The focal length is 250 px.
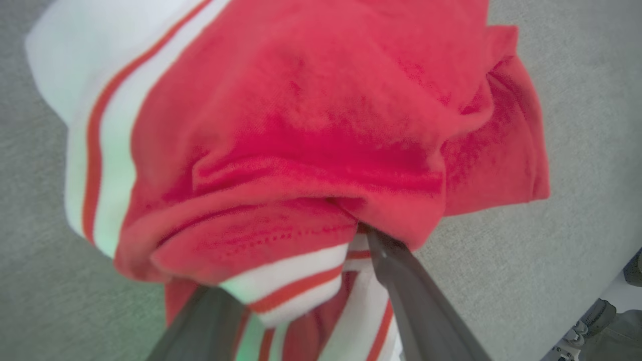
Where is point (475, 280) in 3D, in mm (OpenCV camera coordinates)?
(92, 64, 143)

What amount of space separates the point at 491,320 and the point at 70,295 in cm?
22.0

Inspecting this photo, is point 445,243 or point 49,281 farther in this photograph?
point 445,243

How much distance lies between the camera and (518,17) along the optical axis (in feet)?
0.536

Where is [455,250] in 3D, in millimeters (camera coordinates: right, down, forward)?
(78, 45, 140)

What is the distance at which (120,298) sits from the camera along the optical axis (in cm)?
10.2

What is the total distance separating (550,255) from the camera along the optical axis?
160 millimetres

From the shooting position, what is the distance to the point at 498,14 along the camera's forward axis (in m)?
0.159

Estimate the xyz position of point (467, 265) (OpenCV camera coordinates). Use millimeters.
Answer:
(86, 55, 142)

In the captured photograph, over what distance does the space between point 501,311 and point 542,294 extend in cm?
3.9

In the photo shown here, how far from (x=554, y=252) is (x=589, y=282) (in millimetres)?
54

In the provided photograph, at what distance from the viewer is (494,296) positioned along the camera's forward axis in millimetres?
147

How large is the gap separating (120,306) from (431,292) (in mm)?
124

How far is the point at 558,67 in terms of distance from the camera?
0.169 m

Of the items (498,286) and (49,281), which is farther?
(498,286)

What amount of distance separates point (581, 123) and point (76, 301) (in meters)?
0.317

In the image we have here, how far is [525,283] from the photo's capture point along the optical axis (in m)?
0.154

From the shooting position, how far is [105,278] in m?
0.102

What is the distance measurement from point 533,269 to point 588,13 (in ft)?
0.697

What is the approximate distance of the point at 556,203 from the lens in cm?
16.2
